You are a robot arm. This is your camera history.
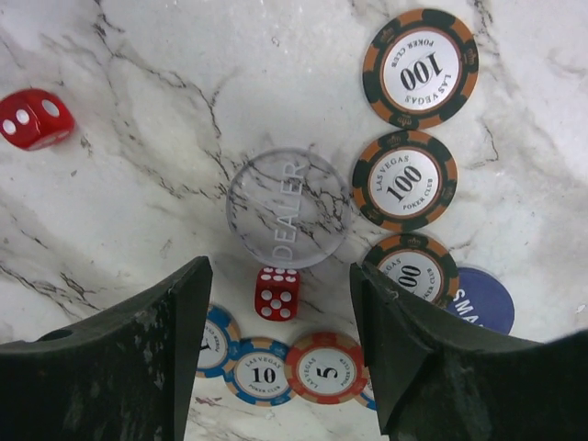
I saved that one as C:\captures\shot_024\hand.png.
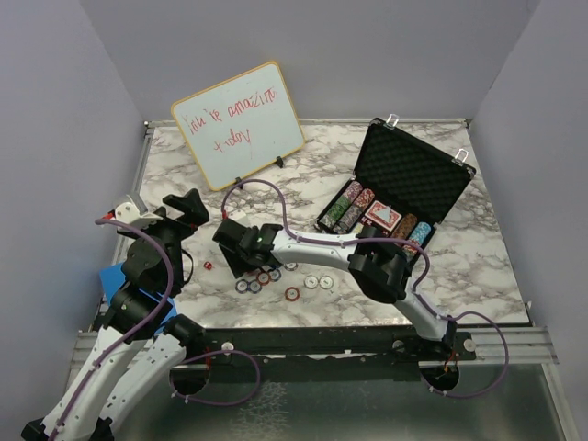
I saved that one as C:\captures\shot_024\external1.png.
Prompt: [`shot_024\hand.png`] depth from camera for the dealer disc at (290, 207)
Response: 5.8 inches

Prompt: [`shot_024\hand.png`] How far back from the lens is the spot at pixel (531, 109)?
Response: 5.1 inches

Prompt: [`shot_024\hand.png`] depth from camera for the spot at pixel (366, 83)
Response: 5.1 inches

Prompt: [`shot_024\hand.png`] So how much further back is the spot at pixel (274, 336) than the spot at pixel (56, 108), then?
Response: 1.4 inches

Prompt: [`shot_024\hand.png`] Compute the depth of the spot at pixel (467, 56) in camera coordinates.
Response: 4.9 inches

